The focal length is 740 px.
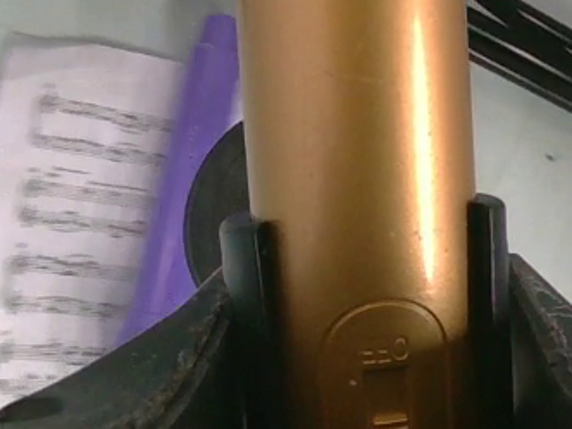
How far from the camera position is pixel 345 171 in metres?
0.10

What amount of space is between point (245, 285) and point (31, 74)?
34.7 centimetres

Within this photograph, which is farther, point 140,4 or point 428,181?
point 140,4

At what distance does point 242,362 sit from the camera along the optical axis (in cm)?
11.4

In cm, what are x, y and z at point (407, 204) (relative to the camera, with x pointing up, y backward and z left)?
(0.1, -10.3, -1.7)

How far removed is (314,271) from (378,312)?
0.01m

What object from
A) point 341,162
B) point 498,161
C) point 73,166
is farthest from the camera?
point 498,161

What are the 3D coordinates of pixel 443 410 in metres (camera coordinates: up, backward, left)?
(-0.020, -0.074, -0.016)

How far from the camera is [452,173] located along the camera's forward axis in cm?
10.5

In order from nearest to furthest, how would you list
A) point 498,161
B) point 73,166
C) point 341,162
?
1. point 341,162
2. point 73,166
3. point 498,161

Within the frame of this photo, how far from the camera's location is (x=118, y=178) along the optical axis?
0.43 m

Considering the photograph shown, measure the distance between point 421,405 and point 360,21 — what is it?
0.170 ft

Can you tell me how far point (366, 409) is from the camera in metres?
0.08

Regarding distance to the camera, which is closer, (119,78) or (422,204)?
(422,204)

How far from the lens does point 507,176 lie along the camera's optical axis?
0.49m

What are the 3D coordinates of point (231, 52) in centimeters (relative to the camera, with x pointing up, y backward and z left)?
(9.2, -42.7, 2.9)

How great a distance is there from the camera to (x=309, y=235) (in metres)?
0.11

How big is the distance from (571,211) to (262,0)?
448 millimetres

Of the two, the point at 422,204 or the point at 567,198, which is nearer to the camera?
the point at 422,204

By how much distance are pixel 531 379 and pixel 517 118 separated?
0.43 meters

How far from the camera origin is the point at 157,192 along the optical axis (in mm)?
431

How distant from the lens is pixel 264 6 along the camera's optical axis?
0.344 ft

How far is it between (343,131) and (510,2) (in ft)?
1.29
